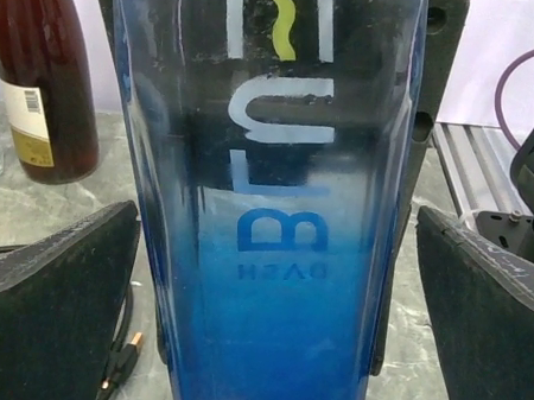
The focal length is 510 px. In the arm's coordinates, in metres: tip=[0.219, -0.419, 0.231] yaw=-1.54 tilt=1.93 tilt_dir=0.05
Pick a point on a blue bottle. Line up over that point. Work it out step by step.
Blue bottle: at (271, 4)
Where the gripper would land: below the picture
Error right in the picture ≈ -0.003 m
Error up in the picture ≈ -0.033 m (measured parallel to the ground, though from here the point appears above the landing spot)
Picture right, in the arm's axes = (cos(yaw), sin(yaw)) = (cos(-1.54), sin(-1.54)) = (0.031, -1.000)
Picture up, in the arm's axes = (-sin(yaw), cos(yaw)) = (1.000, 0.031)
Move = error right × picture right + error up × picture up = -0.003 × (0.031, -1.000) + (-0.033) × (1.000, 0.031) = (-0.033, 0.002) m
New position = tip + move = (0.219, -0.419) + (-0.033, 0.002) = (0.186, -0.417) m
Length of the move = √((-0.033)² + 0.002²) = 0.033 m
Lined up before moving (within 0.02 m)? 0.033 ≥ 0.02, so no
